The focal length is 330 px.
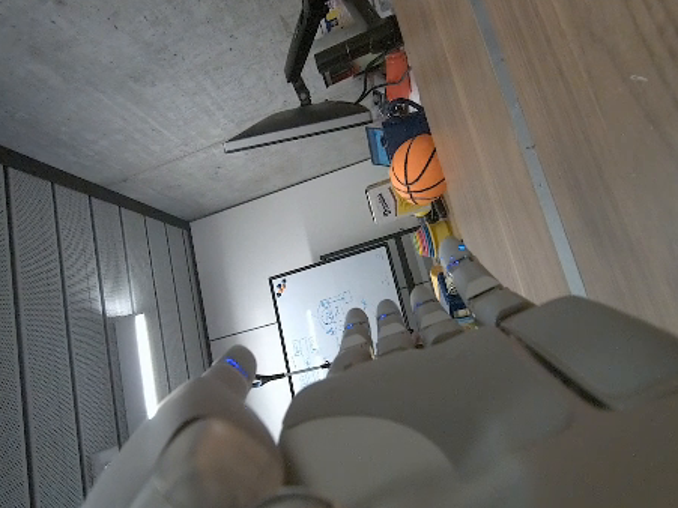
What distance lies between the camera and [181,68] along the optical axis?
1270 mm

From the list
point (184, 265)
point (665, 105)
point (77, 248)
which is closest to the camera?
point (665, 105)

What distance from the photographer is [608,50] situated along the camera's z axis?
0.157 meters

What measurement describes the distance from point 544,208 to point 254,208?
7.843 feet

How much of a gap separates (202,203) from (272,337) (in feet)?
3.292

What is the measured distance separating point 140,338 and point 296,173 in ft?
4.382

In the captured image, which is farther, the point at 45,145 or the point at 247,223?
the point at 247,223

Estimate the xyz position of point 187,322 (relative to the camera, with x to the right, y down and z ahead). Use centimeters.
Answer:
(-104.6, 43.3, 221.2)

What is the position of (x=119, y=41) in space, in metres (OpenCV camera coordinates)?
(-0.741, -0.656, 1.107)

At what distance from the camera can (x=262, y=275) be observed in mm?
2407

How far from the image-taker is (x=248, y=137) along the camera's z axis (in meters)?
0.808

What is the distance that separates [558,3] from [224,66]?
1395 millimetres

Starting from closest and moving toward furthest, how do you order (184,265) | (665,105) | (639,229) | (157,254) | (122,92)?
(665,105)
(639,229)
(122,92)
(157,254)
(184,265)

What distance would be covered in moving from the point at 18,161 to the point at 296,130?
4.823ft

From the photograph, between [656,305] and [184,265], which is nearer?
[656,305]

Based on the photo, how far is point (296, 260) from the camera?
2.392m

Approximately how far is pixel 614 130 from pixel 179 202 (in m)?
2.398

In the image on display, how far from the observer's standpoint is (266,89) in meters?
1.508

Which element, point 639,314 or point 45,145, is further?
point 45,145

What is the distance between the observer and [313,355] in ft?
6.614

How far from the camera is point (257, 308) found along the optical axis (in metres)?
2.378

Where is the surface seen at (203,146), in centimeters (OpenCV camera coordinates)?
(-72.1, -52.0, 174.7)

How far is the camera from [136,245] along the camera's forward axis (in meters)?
1.961
